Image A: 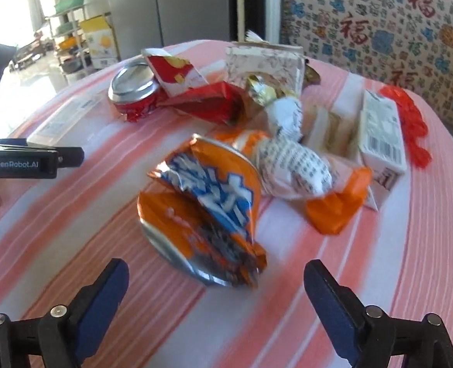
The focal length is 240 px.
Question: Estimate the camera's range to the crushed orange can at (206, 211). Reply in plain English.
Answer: Roughly 12.2 cm from the viewpoint.

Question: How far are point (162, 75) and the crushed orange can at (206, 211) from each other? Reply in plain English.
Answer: Around 14.4 cm, point to point.

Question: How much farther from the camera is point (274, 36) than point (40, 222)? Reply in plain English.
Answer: Point (274, 36) is farther by 70.5 cm.

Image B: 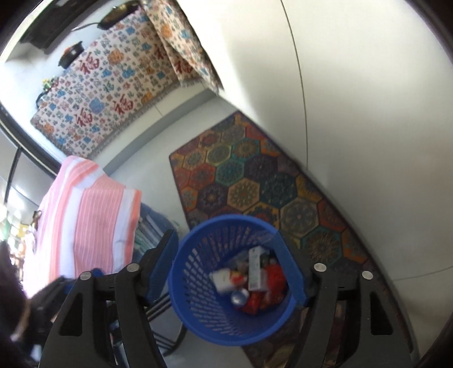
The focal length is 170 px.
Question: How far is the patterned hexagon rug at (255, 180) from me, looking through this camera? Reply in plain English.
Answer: About 65.6 cm.

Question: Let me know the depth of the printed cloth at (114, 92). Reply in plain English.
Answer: About 74.4 cm from the camera.

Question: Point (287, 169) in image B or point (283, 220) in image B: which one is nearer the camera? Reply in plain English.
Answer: Should be point (283, 220) in image B.

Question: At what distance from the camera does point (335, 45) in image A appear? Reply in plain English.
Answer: Somewhere near 76.9 cm.

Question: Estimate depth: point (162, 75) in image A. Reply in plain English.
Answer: Approximately 19.8 cm.

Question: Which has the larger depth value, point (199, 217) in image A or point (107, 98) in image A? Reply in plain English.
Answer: The more distant is point (107, 98) in image A.

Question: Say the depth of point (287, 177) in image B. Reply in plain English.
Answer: Somewhere near 61.0 cm.

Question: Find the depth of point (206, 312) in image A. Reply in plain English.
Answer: Close to 11.5 cm.

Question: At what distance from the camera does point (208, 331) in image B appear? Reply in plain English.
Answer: Roughly 24.0 cm.

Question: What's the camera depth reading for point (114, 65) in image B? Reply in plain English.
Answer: It's roughly 62.8 cm from the lens.

